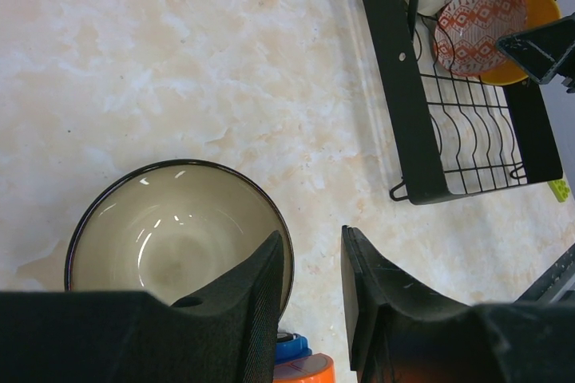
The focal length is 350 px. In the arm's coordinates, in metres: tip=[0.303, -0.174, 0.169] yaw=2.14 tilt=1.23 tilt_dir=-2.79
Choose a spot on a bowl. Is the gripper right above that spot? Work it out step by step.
Bowl: at (177, 223)
Spot straight below the gripper: (216, 264)
Offset right in the picture ≈ -0.033 m
Offset up in the picture ≈ 0.030 m
Picture right, in the arm's axes = (cos(yaw), sin(yaw)) = (cos(2.14), sin(2.14)) = (-0.539, 0.842)
Picture up, in the arm's axes = (-sin(yaw), cos(yaw)) = (-0.842, -0.539)
Move = offset right · picture right + offset up · picture up = -0.033 · (-0.539, 0.842) + 0.030 · (-0.842, -0.539) = (-0.007, -0.044) m
Goal = tip + move = (0.303, -0.174) + (-0.007, -0.044) = (0.296, -0.218) m
Length of the move = √((-0.007)² + (-0.044)²) = 0.045 m
Lined up (within 0.02 m)? 0.045 ≥ 0.02, so no
